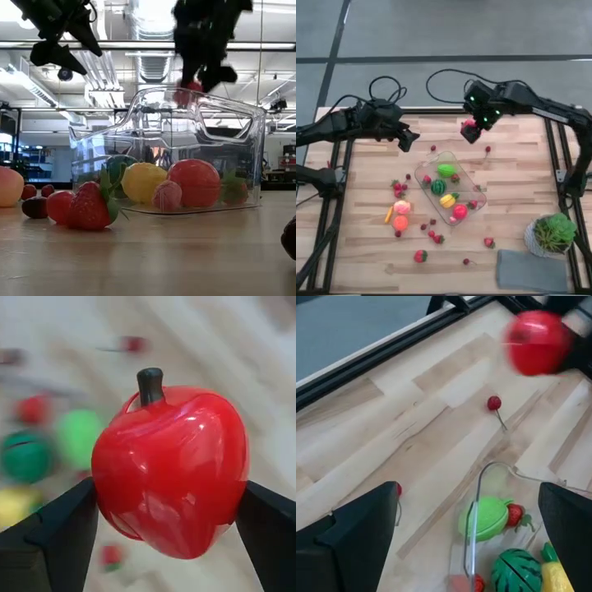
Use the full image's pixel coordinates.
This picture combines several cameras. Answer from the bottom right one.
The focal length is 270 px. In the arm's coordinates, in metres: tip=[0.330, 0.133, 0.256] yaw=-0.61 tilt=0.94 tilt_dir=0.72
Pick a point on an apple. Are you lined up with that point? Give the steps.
Apple: at (537, 343)
Where the gripper would land, going straight down: (390, 569)
Error right in the picture ≈ 0.079 m
Error up in the picture ≈ 0.153 m
Picture right, in the arm's axes = (cos(yaw), sin(yaw)) = (cos(-0.61), sin(-0.61)) = (0.820, -0.573)
Picture up, in the arm's axes = (-sin(yaw), cos(yaw)) = (0.573, 0.820)
Move = error right × picture right + error up × picture up = 0.079 × (0.820, -0.573) + 0.153 × (0.573, 0.820) = (0.152, 0.080) m
New position = tip + move = (0.330, 0.133) + (0.152, 0.080) = (0.482, 0.213) m
Length of the move = √(0.152² + 0.080²) = 0.172 m
Lined up (within 0.02 m)? 0.172 ≥ 0.02, so no
